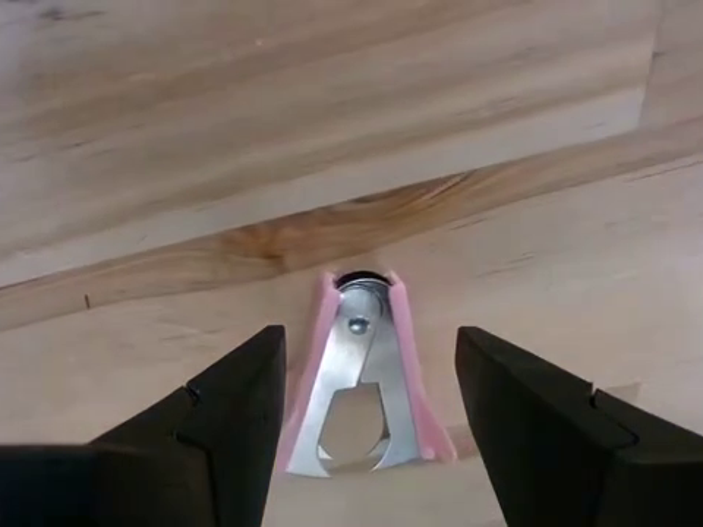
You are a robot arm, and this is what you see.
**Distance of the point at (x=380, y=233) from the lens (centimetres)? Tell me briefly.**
From where the picture was taken, the point at (x=380, y=233) is about 12.4cm away.

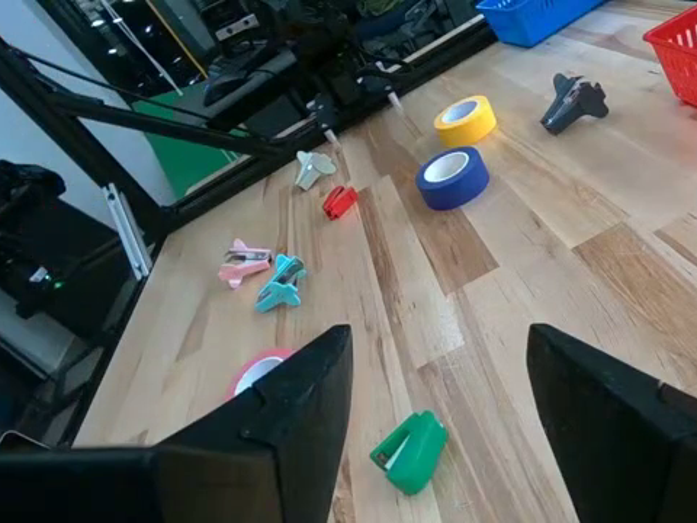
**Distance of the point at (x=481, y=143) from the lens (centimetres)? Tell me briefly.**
From where the picture was taken, the point at (x=481, y=143) is about 46.2cm away.

